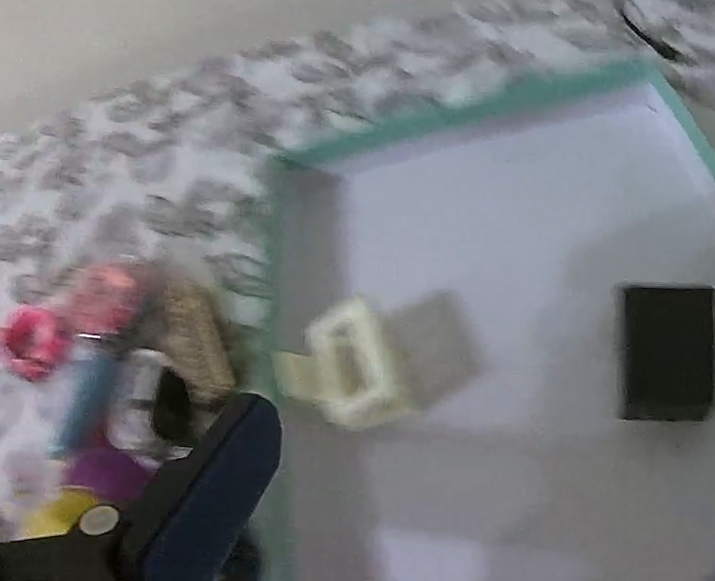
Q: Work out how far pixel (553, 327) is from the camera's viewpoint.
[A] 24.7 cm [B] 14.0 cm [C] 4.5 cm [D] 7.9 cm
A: [A]
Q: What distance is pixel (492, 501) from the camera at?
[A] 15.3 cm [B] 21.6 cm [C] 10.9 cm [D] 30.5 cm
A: [B]
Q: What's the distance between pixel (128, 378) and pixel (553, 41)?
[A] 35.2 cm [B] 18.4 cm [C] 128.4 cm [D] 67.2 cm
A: [A]
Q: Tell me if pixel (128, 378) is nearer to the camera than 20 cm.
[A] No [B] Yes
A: [A]
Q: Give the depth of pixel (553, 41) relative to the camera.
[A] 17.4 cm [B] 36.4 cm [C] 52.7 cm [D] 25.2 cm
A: [B]
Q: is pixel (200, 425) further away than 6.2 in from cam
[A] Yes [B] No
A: [A]
